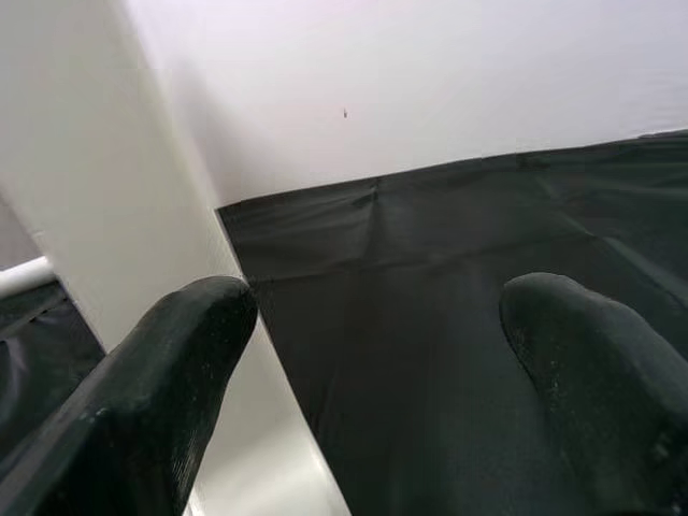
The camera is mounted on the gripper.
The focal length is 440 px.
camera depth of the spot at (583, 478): 7.0 centimetres
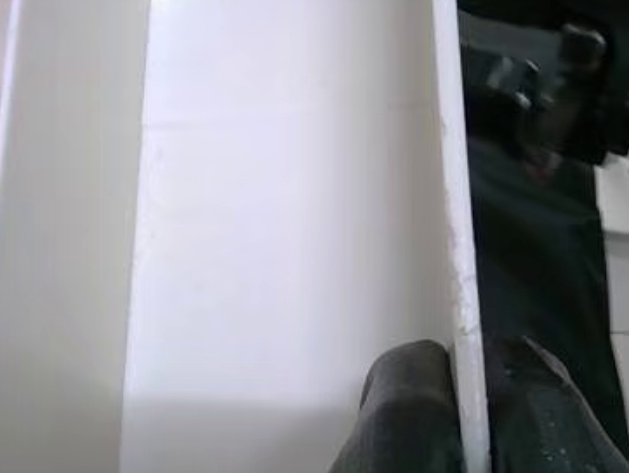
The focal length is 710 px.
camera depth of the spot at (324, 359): 14.3 centimetres
